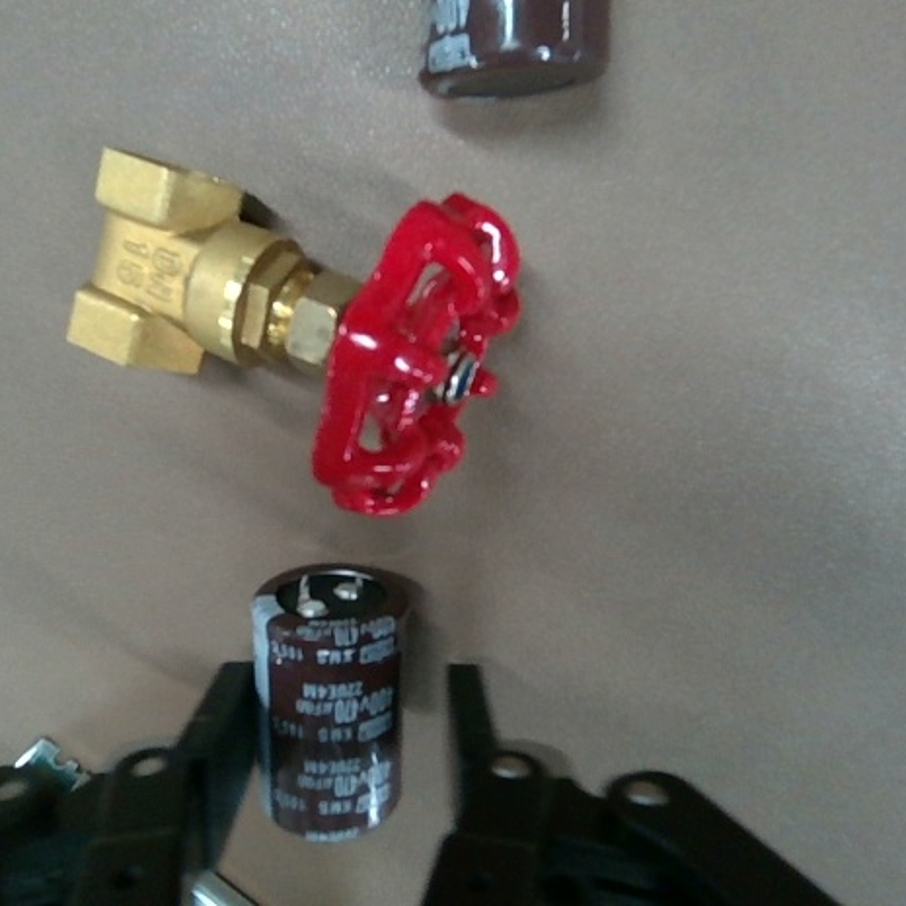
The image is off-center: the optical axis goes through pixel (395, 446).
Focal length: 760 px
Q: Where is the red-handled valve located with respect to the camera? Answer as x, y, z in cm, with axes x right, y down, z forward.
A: [-0.5, -1.3, 9.8]
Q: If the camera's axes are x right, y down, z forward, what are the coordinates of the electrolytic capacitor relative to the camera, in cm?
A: [-1.1, 5.0, 13.7]
